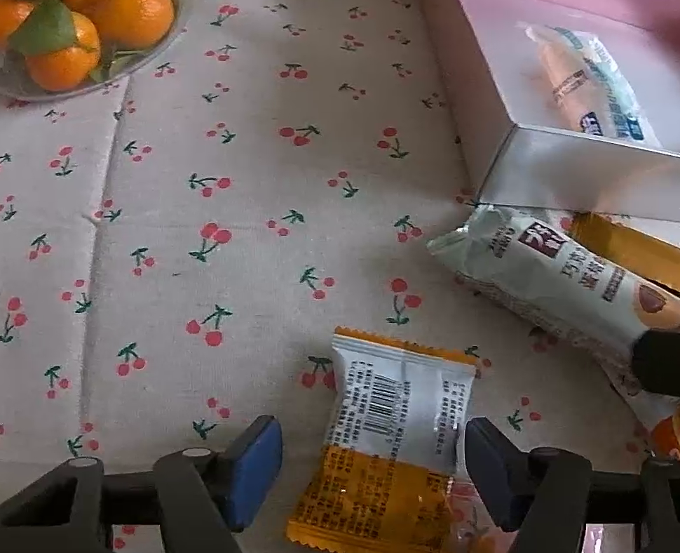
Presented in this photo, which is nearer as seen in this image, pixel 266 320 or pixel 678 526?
pixel 678 526

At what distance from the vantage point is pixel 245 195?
0.205m

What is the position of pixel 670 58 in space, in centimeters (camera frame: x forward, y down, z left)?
(30.2, -16.5, -23.8)

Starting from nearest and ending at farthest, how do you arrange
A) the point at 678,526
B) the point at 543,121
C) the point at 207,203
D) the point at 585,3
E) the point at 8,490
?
1. the point at 678,526
2. the point at 8,490
3. the point at 207,203
4. the point at 543,121
5. the point at 585,3

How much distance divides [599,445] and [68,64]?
0.281m

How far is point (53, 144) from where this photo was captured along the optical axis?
21.4cm

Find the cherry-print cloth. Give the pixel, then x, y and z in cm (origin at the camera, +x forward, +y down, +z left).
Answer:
[98,252], at (18.7, -1.0, 9.4)

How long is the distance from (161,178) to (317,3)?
150 mm

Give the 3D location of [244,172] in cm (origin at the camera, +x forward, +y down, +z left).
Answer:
(21.1, -4.3, 4.0)

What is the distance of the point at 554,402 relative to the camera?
170 millimetres

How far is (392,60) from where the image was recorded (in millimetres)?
255

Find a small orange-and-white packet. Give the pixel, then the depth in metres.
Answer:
(393, 448), 0.147 metres

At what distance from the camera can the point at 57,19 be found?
196 millimetres

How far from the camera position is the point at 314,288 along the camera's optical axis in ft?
0.613

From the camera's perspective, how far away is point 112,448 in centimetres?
15.2

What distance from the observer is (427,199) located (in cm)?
21.1

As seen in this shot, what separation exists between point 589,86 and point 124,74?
0.233 meters

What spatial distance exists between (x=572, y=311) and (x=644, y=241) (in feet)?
0.224

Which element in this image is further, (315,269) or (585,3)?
(585,3)
